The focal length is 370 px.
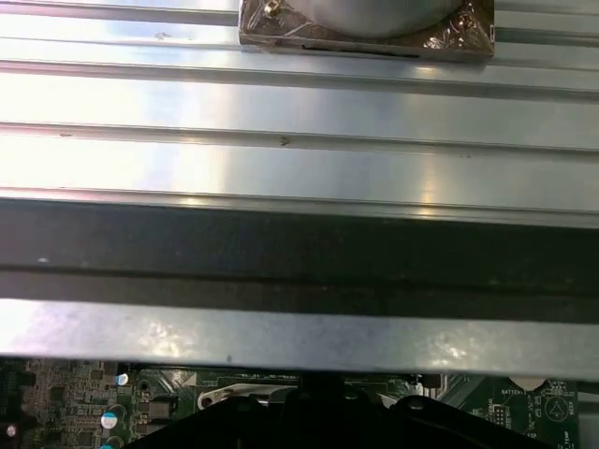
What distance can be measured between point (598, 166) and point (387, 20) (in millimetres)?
162

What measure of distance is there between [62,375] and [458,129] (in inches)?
10.37

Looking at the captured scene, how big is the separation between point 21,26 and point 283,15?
0.164 meters

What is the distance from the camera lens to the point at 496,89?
0.238m

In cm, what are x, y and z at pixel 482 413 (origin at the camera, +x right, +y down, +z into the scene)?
(9.5, 9.5, 18.8)

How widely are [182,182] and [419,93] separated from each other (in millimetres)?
160

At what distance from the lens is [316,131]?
232mm

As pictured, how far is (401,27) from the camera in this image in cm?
22.3

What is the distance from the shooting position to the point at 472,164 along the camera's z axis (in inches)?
9.13

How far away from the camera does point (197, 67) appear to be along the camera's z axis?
0.762 ft

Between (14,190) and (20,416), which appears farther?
(14,190)

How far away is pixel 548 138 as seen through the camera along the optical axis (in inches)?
9.24

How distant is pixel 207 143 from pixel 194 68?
0.048 meters

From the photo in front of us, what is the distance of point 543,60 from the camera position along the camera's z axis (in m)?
0.242

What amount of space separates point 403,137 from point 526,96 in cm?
8.8

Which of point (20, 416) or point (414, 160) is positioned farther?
point (414, 160)

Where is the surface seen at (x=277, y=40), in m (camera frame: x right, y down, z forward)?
(-0.012, -0.116, 0.228)

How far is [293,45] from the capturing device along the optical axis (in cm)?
23.3

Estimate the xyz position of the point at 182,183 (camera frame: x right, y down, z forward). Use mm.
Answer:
(-69, -27, 225)

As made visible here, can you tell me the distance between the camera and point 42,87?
227mm
